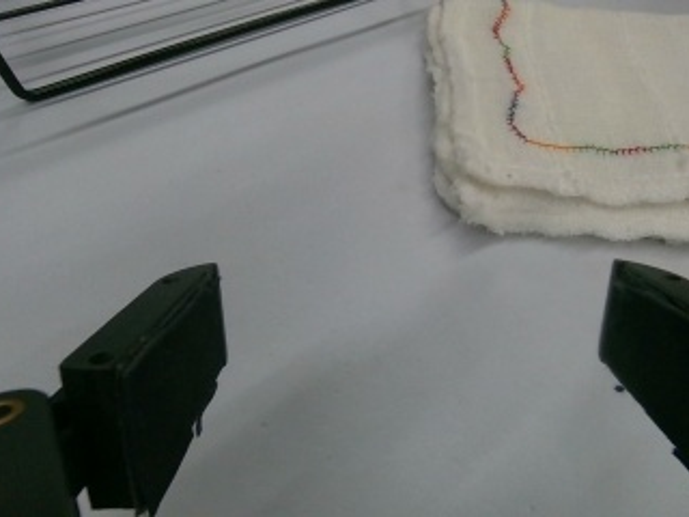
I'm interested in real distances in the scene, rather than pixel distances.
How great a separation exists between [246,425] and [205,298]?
0.176ft

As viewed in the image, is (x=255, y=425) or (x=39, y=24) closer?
(x=255, y=425)

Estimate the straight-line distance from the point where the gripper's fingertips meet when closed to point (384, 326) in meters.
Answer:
0.033

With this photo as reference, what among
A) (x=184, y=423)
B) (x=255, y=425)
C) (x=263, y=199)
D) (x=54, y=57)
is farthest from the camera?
(x=54, y=57)

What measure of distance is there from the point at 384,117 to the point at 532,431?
0.134 meters

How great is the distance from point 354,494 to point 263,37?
202mm

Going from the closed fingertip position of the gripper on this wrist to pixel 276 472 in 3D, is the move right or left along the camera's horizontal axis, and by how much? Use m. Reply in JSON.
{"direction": "left", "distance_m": 0.032}

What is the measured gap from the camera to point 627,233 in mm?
162

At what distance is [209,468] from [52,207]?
106 mm

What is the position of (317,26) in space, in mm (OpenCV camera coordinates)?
(-13, -116, 234)

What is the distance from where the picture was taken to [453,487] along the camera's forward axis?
119 millimetres

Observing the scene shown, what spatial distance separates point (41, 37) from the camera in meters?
0.216

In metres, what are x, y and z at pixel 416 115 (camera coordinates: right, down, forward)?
(0.031, -0.061, 0.199)

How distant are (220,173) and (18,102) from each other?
0.091 meters

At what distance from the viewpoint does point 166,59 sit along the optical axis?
0.212m

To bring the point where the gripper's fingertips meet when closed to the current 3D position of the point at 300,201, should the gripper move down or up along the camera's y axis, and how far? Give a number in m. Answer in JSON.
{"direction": "up", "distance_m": 0.028}

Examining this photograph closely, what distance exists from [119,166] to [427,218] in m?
0.114

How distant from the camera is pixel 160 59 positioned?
211mm

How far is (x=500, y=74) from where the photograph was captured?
0.633 ft

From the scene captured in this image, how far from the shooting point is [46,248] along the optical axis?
0.154 metres

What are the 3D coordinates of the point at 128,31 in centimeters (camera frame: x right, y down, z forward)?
(-10.1, -10.7, 22.3)

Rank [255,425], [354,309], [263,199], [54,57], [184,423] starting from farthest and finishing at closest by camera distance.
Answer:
1. [54,57]
2. [263,199]
3. [354,309]
4. [255,425]
5. [184,423]

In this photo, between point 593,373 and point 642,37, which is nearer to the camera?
point 593,373

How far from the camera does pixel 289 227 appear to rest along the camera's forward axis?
0.535ft

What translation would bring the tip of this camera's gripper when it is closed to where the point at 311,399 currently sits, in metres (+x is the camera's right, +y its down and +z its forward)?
(-0.024, 0.032, 0.017)

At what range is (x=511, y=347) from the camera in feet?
0.463
